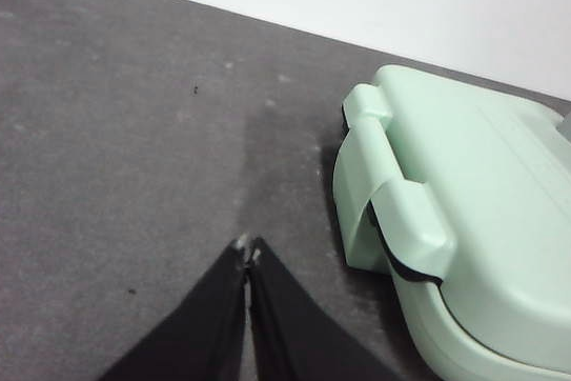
What distance along the pointing axis separates the jaws from the mint-green griddle @ (463, 167), in metres?
Answer: 0.14
Which way is the mint-green griddle @ (463, 167) from the gripper, left or right?
Answer: right
